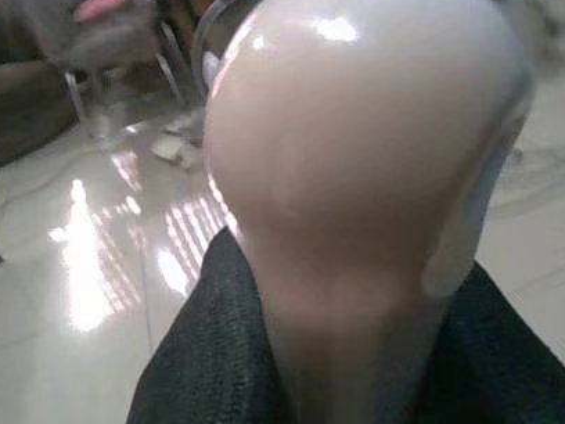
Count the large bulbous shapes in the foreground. One
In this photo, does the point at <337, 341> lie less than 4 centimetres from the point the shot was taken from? No.
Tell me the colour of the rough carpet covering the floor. The floor isn't covered in rough carpet; it is a smooth, shiny, pale surface.
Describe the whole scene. A large, smooth, pinkish-beige bulbous object fills the middle of the view, with dark fabric on both sides of its narrower lower part. Behind it is a pale, shiny floor with bright reflections. A chair with metal legs is blurred at the upper left.
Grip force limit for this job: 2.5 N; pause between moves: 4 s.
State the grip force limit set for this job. The grip force limit is 2.5 N.
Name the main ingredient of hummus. Chickpeas
